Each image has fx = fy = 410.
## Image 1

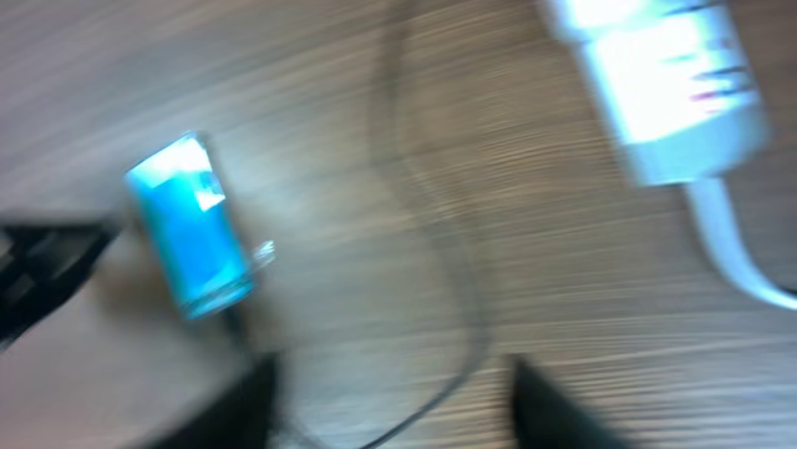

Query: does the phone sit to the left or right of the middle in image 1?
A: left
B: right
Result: A
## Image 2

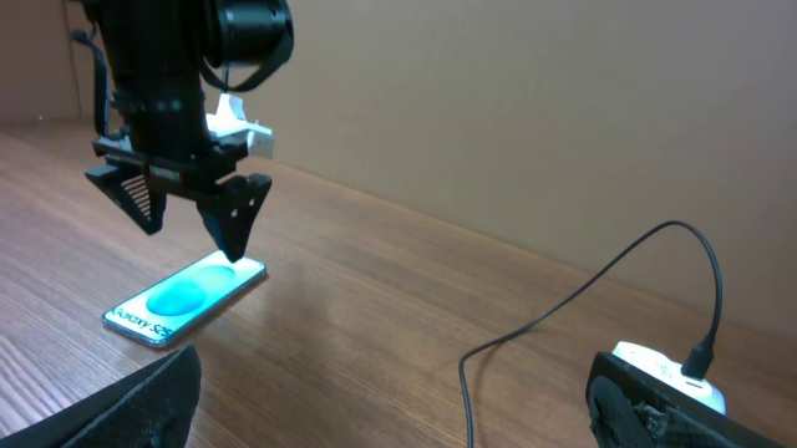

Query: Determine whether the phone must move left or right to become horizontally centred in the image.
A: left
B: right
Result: B
